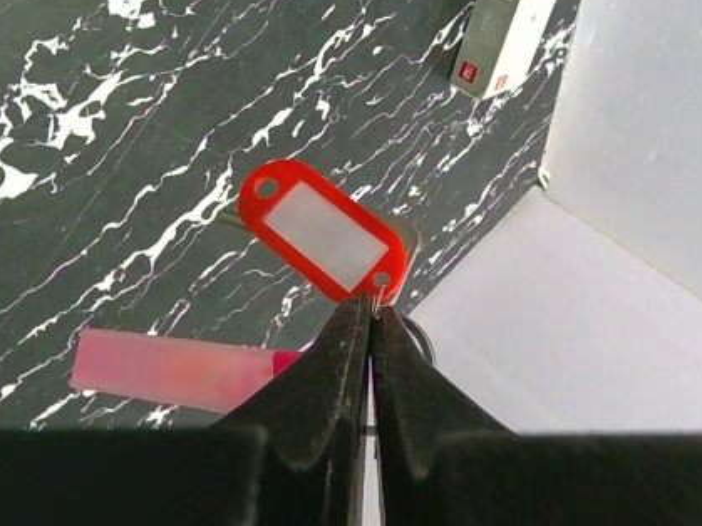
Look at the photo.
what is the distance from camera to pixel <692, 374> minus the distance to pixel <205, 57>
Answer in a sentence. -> The gap is 453 millimeters.
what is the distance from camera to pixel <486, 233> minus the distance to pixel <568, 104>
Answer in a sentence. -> The gap is 120 millimeters.
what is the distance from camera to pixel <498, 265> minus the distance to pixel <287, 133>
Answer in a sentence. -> The gap is 455 millimeters.
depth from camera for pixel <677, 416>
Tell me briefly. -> 722 millimeters.
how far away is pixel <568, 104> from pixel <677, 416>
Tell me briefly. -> About 369 millimeters apart.
